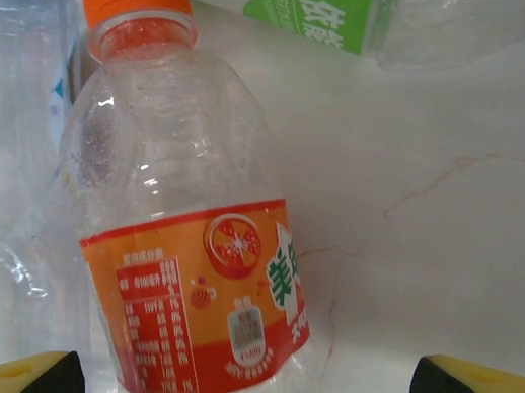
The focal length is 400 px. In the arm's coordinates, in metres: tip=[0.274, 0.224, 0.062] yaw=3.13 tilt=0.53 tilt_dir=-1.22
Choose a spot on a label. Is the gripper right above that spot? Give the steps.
Label: at (199, 289)
Going straight down, the gripper lands at: (246, 373)
Error right in the picture ≈ -0.008 m
Error up in the picture ≈ 0.021 m
Picture right, in the arm's axes = (cos(yaw), sin(yaw)) = (cos(3.13), sin(3.13)) = (-1.000, 0.012)
Picture up, in the arm's axes = (-sin(yaw), cos(yaw)) = (-0.012, -1.000)
Move = error right × picture right + error up × picture up = -0.008 × (-1.000, 0.012) + 0.021 × (-0.012, -1.000) = (0.008, -0.021) m
Goal = tip + move = (0.274, 0.224) + (0.008, -0.021) = (0.282, 0.203) m
Length of the move = √(0.008² + (-0.021)²) = 0.022 m
Lined up (within 0.02 m)? 0.022 ≥ 0.02, so no
